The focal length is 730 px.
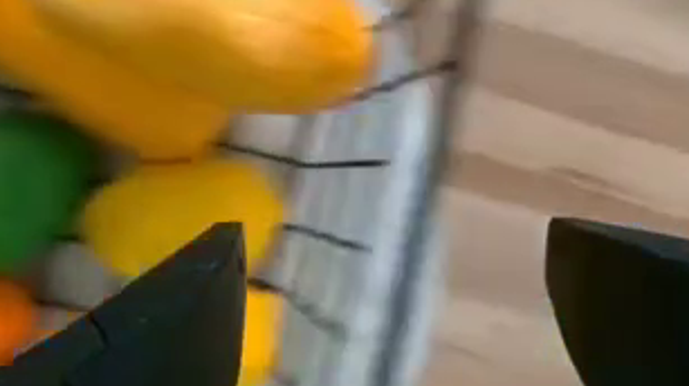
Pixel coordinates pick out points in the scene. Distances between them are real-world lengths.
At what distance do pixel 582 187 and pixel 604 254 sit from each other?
24.3 cm

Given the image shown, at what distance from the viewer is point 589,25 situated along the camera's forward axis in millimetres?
323

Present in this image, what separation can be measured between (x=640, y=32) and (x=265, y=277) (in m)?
0.20

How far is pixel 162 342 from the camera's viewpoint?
7.0 centimetres

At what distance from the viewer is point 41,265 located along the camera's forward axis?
287 millimetres

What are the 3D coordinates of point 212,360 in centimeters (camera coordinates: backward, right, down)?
(-8.5, -1.5, 1.9)

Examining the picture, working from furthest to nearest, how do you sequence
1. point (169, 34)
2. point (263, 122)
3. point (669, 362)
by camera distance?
point (263, 122)
point (169, 34)
point (669, 362)

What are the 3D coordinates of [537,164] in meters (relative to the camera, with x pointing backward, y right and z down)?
(-0.319, 0.084, -0.013)

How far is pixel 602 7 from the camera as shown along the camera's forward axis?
12.76 inches

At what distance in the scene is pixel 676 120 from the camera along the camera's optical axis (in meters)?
0.33

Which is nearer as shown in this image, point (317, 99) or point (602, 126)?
point (317, 99)

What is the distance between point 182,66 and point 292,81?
3.3 centimetres

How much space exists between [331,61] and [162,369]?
0.16 metres

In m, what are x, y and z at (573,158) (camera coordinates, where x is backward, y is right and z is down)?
(-0.322, 0.101, -0.016)

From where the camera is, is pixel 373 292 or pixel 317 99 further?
pixel 373 292

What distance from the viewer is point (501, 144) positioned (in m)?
0.32

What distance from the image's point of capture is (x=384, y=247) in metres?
0.31

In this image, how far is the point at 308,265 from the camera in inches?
11.96

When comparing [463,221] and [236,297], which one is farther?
[463,221]

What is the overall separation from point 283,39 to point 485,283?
0.16 metres

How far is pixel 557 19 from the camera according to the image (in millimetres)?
321

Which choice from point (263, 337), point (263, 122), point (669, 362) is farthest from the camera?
point (263, 122)

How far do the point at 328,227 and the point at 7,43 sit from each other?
14.1 centimetres
